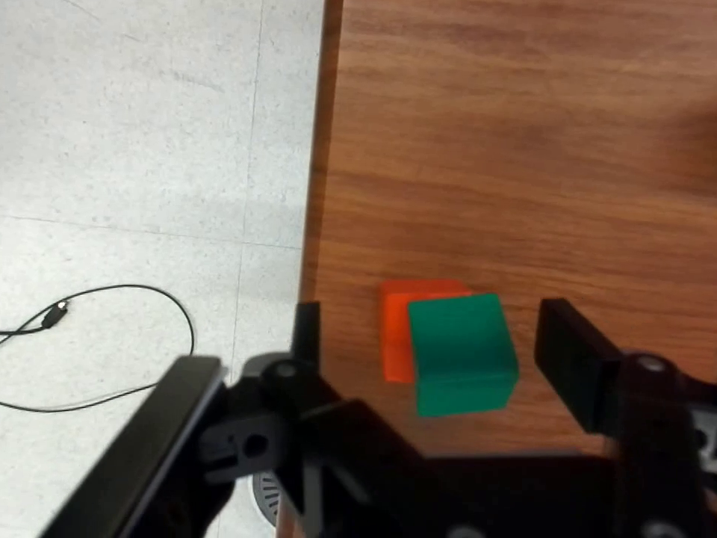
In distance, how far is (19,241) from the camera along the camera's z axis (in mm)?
948

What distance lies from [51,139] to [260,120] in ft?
1.19

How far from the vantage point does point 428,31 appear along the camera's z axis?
0.647 ft

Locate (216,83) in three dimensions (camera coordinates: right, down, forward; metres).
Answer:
(-0.237, -0.311, 0.910)

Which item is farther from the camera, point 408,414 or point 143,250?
point 143,250

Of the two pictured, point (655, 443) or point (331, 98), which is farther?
point (331, 98)

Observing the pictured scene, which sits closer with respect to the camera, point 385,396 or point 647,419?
point 647,419

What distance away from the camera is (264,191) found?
93.6 centimetres

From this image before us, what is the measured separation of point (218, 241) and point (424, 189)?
791mm

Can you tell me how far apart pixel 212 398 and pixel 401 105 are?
0.13 m

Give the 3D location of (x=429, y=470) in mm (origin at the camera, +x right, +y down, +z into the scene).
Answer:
(11, 30, 83)

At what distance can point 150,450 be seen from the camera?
0.09m

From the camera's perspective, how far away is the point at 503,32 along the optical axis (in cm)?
19.7

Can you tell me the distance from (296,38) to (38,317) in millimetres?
667

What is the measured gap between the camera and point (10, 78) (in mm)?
911

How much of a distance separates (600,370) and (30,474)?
115.7 cm

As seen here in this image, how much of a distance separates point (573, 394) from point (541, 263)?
73 mm

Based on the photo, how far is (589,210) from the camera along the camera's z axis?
8.08 inches

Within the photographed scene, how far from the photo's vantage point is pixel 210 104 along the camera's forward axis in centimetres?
91.5

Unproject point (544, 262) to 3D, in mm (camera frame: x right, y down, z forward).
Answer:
(70, -2, 208)

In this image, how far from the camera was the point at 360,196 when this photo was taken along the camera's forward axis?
8.09 inches

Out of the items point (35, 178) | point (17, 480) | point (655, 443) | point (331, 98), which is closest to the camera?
point (655, 443)

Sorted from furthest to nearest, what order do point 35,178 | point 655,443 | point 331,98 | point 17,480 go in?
point 17,480
point 35,178
point 331,98
point 655,443
